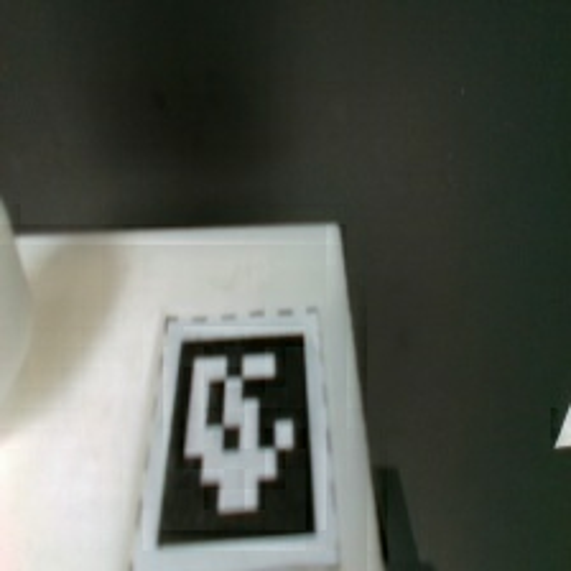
more distant of pixel <358, 108> / pixel <449, 472>: pixel <449, 472>
pixel <26, 113>/pixel <424, 174> farther from lens: pixel <424, 174>
relative depth pixel <554, 296> wrt pixel <444, 161> (centimeters): 3.1
depth reading for pixel <378, 151> (centimeters): 15.3
pixel <26, 113> to pixel <424, 174> straight line (centimeters): 14.4
pixel <358, 108> ↔ pixel <449, 472> distance (centimeters): 15.0
